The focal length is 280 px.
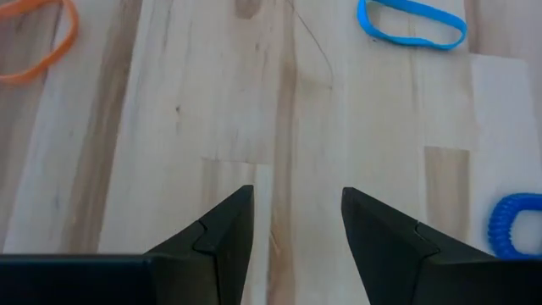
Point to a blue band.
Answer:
[412,20]

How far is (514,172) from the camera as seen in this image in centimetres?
17.4

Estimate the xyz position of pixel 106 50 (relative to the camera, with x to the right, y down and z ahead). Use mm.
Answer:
(-99, -62, 161)

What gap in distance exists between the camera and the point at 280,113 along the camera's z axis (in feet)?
0.54

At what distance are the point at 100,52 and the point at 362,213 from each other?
0.17 metres

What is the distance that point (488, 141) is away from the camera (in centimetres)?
17.7

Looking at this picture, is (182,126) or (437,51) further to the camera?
(437,51)

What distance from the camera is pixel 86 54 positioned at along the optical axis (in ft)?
0.52

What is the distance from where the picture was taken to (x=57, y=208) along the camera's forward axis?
14.1cm

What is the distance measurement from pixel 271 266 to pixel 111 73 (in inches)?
5.62

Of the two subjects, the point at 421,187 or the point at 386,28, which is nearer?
the point at 421,187

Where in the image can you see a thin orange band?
[34, 47]

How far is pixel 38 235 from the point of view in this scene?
138 millimetres

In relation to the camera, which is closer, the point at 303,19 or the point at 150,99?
the point at 150,99

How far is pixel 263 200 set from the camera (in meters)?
0.15

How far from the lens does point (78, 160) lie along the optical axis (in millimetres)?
147

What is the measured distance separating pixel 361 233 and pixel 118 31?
0.574 feet

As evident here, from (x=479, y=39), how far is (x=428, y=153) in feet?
0.32

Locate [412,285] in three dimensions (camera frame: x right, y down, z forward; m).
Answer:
(0.032, 0.030, 0.062)
